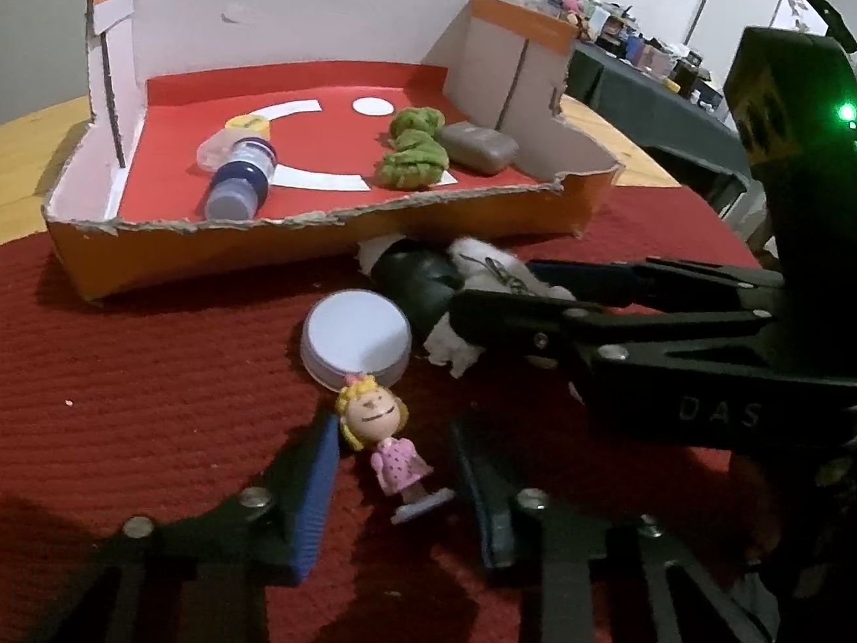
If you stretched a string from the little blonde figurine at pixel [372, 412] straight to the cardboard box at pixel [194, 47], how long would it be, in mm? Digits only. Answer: 291
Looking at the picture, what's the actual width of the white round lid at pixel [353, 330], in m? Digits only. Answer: 0.038
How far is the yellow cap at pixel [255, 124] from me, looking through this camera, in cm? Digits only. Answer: 21.8
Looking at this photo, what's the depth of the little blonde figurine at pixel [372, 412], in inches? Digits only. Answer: 4.6
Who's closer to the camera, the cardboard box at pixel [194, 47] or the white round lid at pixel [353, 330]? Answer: white round lid
